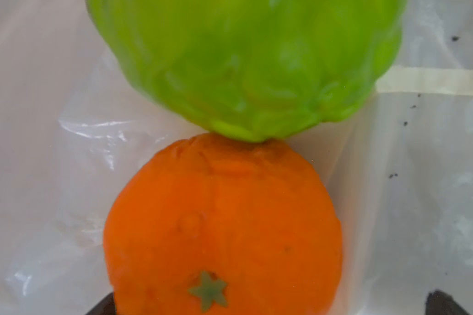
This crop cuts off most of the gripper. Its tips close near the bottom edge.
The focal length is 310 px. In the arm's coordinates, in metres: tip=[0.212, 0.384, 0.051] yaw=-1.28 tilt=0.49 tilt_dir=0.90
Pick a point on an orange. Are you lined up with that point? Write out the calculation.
Orange: pixel (217, 256)
Going straight down, the gripper lands at: (277, 308)
Error right in the image ≈ -0.009 m
Error up in the image ≈ 0.023 m
Image right, in the arm's axes = (cos(yaw), sin(yaw)) = (cos(-1.28), sin(-1.28)) = (0.287, -0.958)
Image up, in the arm's axes = (-sin(yaw), cos(yaw)) = (0.958, 0.287)
Move = error right × image right + error up × image up = -0.009 × (0.287, -0.958) + 0.023 × (0.958, 0.287) = (0.019, 0.015) m
Goal = tip + move = (0.212, 0.384) + (0.019, 0.015) = (0.231, 0.399) m
Distance to move = √(0.019² + 0.015²) = 0.024 m
Lined up (within 0.02 m)? 0.024 ≥ 0.02, so no
